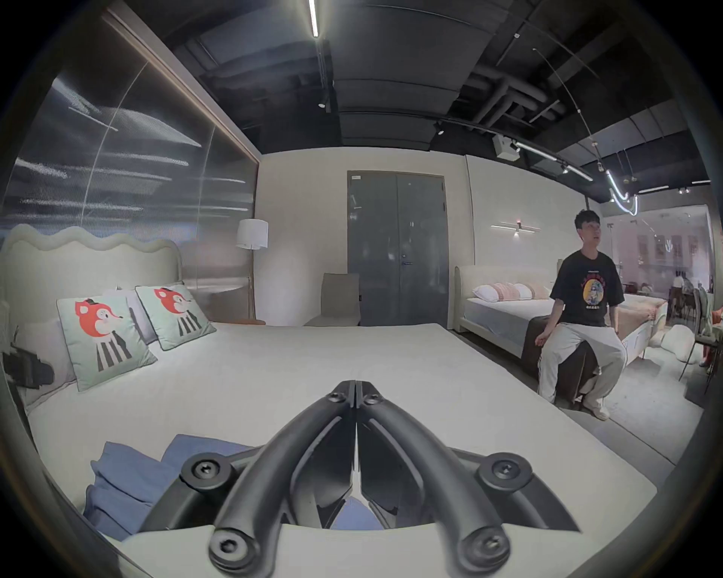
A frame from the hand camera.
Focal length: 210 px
> How much extra distance from the camera does the point at (264, 306) have compared with the point at (498, 368)? Use metres.
2.23 metres.
> How much extra distance from the camera does the point at (391, 146) have compared with the point at (286, 382)? Use metres.
2.10 metres.
> How much extra distance from the camera does the point at (296, 170) have compared with the point at (400, 377)? Use metres.
2.10 metres.
> Find the depth of the point at (316, 150). Use metres.
2.76 metres.
> How far from the point at (391, 146) is the point at (400, 377)? Use metres.
3.22 metres.
